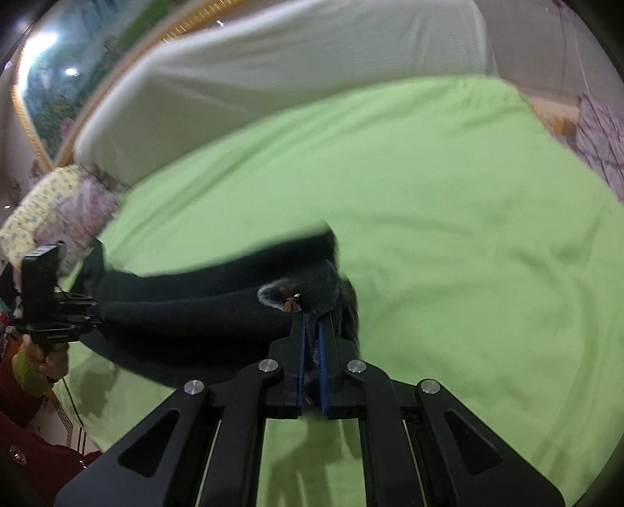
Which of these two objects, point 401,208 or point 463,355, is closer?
point 463,355

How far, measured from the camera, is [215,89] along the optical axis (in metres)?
0.41

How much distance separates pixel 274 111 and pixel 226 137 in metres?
0.12

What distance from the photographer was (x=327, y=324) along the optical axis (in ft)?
0.34

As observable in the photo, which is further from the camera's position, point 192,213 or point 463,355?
point 192,213

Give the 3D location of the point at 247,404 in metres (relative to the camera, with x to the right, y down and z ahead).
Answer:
(-0.018, 0.040, 0.057)

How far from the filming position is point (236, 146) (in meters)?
0.42

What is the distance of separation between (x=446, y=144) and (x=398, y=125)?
0.291ft

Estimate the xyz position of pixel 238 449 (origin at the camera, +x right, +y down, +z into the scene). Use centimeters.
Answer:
(-1.7, 4.4, 4.1)

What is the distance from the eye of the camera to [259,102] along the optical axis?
447 mm

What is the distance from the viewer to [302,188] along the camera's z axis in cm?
26.0

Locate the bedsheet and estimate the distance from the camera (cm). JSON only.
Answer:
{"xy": [448, 218], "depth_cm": 17.6}

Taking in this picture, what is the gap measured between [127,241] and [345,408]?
0.53 m

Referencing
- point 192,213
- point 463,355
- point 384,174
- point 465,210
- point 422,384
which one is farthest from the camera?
point 192,213

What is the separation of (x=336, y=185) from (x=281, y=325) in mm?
165

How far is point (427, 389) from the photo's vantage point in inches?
2.62

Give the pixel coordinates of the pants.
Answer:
[195,308]

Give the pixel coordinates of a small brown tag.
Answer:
(290,302)

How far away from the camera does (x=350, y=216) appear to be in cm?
20.9

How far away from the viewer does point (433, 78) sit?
15.42 inches
